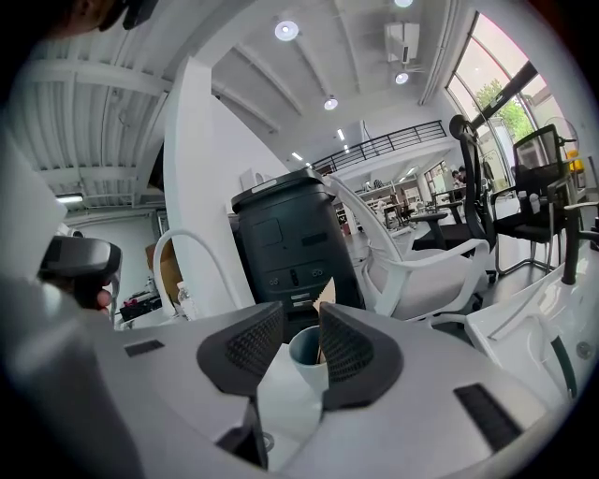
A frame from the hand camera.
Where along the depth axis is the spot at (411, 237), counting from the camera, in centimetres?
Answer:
76.2 cm
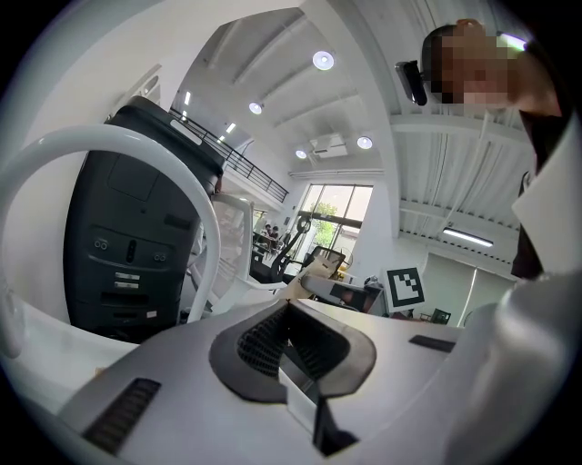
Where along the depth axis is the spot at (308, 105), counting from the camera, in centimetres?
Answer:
347.0 cm
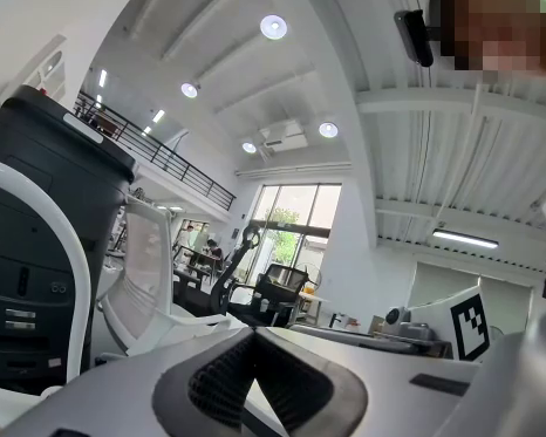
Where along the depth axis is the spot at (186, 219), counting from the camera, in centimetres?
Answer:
638.6 cm
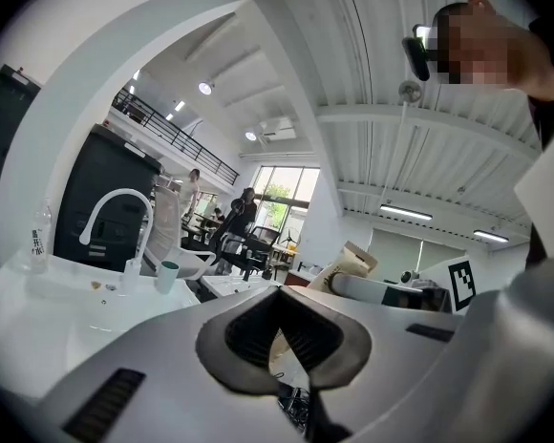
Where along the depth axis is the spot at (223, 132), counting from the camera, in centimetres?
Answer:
537.5 cm
